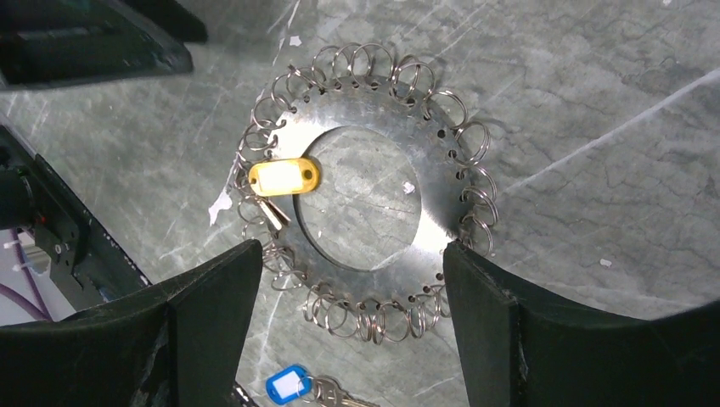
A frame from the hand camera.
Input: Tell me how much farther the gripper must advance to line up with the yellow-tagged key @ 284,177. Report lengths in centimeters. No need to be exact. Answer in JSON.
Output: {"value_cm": 8}
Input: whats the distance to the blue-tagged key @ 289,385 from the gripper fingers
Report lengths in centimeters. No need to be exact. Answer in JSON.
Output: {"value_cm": 17}
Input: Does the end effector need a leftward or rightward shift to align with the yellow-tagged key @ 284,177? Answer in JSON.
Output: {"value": "left"}
